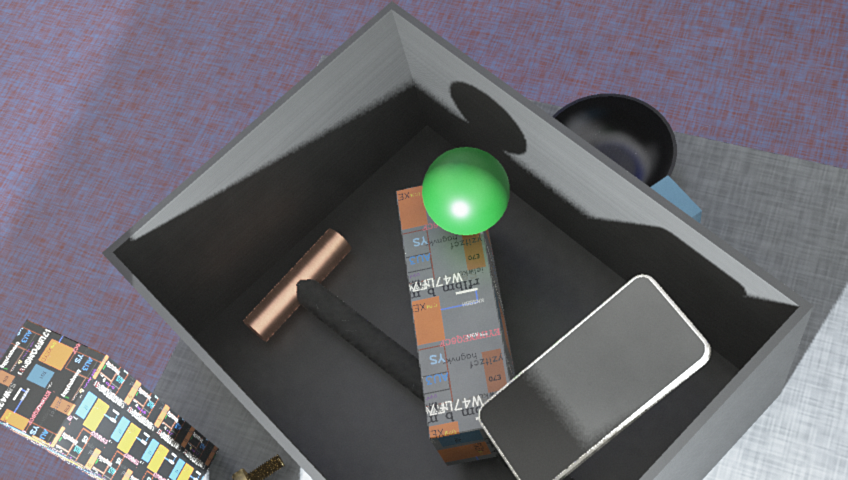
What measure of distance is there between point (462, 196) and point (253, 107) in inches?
47.66

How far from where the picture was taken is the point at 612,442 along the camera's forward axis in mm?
818

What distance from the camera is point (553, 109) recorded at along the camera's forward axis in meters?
0.972

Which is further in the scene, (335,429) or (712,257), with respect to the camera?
(335,429)

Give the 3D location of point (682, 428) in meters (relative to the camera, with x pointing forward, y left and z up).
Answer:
(0.813, -0.200, -0.146)

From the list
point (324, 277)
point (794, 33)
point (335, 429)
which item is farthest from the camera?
point (794, 33)

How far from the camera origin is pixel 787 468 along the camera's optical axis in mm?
789

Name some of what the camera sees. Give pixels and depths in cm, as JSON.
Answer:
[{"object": "box", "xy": [454, 328], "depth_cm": 78.6}, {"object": "phone", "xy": [593, 382], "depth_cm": 71.0}]

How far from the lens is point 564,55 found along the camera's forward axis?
184.6 cm

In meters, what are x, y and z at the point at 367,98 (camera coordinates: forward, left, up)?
(0.890, 0.048, 0.120)

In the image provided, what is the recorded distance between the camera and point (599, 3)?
188.5cm

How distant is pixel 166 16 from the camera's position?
2.052 m

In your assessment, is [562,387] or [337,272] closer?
[562,387]

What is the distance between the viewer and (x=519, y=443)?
2.366ft

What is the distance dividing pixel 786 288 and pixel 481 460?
0.281 metres

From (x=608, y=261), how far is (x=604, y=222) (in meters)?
0.066

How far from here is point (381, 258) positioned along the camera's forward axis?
92.8 centimetres

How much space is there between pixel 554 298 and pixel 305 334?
0.215 meters
